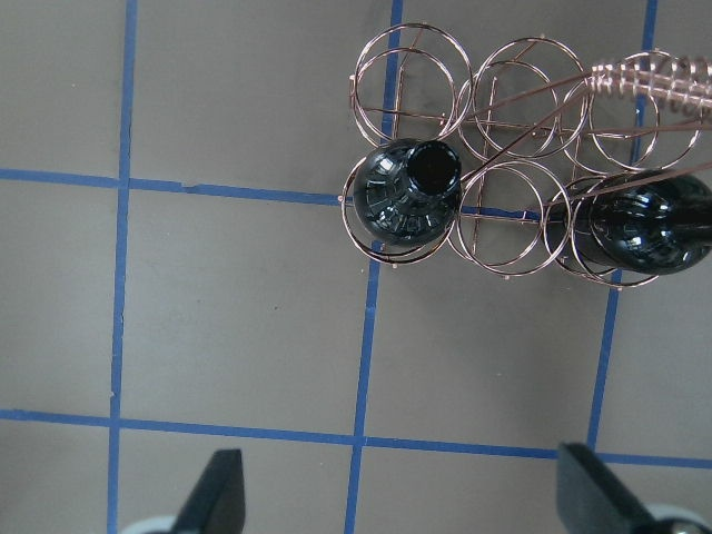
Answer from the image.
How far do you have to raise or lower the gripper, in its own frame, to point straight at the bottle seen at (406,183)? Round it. Up by 9 cm.
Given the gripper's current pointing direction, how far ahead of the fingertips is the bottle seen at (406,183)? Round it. 10 cm.
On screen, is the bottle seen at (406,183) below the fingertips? No.
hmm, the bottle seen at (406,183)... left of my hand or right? Right.
